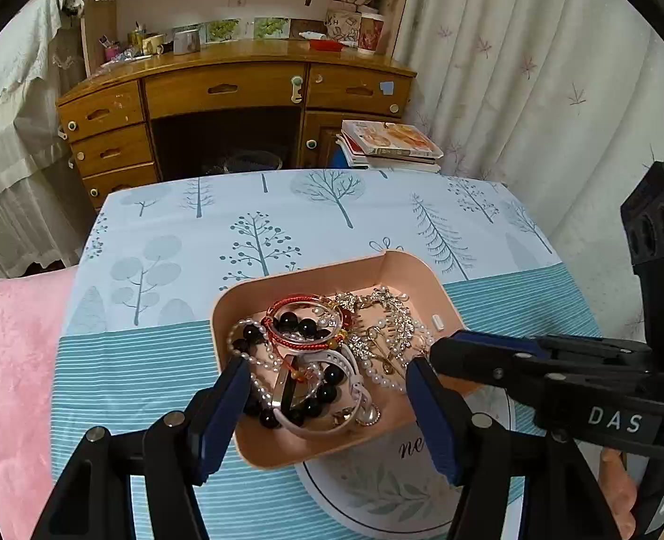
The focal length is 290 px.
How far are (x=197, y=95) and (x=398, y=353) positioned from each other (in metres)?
0.87

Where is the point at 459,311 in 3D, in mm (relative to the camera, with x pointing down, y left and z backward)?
(40, -128, -269)

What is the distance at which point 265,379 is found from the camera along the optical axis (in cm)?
20.0

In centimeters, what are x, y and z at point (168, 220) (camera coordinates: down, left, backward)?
(-5.9, 18.5, -28.9)

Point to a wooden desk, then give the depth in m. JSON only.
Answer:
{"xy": [232, 97], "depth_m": 0.716}

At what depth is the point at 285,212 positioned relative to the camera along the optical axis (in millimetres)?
318

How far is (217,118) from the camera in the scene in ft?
3.23

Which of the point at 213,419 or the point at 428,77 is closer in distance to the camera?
the point at 213,419

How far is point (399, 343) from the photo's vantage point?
233 mm

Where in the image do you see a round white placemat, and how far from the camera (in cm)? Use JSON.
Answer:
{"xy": [388, 493], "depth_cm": 16.0}

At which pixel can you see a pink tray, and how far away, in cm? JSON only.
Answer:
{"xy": [312, 278], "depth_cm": 22.5}

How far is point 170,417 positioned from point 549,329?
1.227 feet

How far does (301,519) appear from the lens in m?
0.14

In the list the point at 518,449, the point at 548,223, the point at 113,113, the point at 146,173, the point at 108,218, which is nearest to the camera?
the point at 518,449

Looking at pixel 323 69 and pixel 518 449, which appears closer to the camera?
pixel 518 449

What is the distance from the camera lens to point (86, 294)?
0.706 ft

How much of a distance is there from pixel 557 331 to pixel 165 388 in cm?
42.1

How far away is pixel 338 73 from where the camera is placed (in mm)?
724

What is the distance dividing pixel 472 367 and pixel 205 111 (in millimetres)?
931

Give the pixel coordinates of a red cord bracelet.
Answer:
(300, 321)

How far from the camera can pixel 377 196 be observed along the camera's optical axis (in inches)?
14.27
